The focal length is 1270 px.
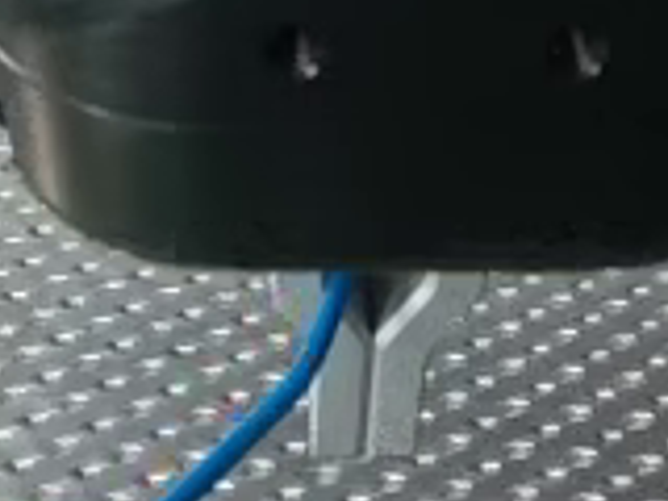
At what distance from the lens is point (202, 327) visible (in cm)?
42.6

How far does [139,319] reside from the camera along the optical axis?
0.43 metres

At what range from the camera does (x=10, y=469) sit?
1.199 feet

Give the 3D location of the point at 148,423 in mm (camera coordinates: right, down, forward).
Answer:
(-57, 53, 385)

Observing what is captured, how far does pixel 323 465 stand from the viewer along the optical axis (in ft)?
1.24

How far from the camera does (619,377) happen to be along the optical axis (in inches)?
16.86

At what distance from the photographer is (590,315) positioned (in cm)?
45.4

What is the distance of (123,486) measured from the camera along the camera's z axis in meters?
0.36

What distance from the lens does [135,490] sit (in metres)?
0.36

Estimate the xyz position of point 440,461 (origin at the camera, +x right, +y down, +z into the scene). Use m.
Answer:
(0.033, 0.064, 0.385)

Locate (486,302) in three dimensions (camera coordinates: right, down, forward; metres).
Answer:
(0.054, 0.019, 0.455)

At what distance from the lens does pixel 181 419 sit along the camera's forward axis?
1.274ft
